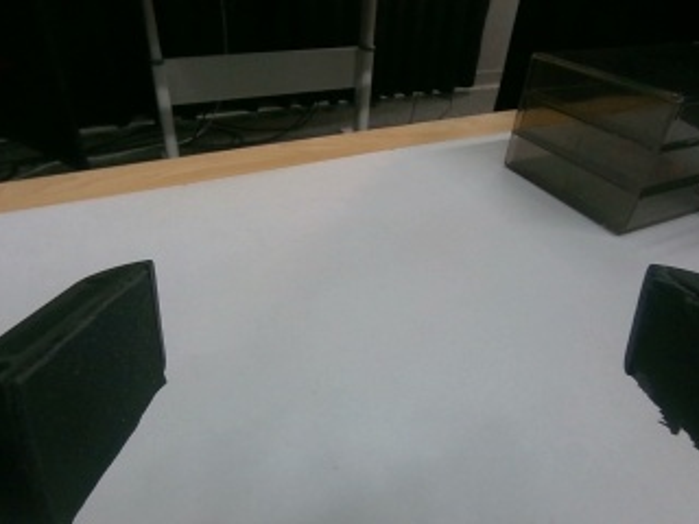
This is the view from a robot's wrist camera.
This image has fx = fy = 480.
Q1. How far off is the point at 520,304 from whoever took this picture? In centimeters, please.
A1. 29.0

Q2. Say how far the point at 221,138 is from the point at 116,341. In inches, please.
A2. 79.9

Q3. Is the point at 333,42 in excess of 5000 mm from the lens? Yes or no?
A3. no

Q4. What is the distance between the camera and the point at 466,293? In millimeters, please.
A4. 295

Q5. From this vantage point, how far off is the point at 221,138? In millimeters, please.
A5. 1969

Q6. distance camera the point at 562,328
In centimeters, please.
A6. 27.5

